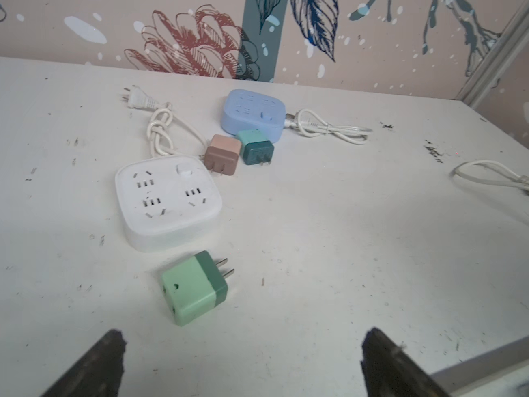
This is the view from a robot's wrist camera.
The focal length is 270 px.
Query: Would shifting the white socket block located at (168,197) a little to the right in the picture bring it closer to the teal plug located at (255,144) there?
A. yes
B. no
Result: A
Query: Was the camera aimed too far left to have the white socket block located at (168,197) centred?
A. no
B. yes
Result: A
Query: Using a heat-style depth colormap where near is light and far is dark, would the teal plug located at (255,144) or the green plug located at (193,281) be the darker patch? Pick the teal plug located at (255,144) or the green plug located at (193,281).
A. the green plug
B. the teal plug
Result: B
